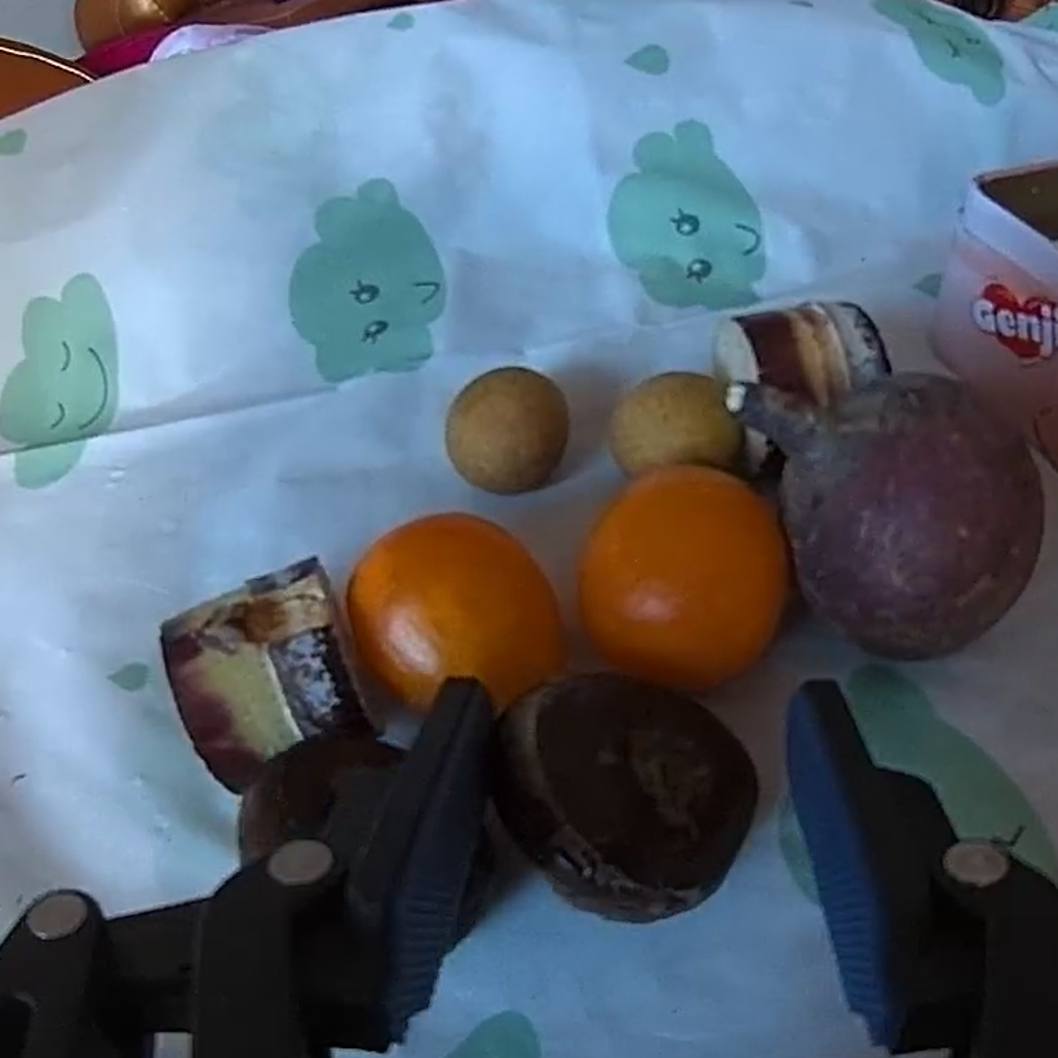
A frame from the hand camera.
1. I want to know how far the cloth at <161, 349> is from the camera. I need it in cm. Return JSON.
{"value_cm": 20.4}
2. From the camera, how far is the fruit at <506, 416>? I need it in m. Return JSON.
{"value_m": 0.169}
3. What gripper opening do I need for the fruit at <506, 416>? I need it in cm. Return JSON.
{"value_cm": 2.5}
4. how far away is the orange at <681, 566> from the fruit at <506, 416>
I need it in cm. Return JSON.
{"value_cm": 5.6}
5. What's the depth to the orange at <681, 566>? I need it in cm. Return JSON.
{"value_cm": 13.4}
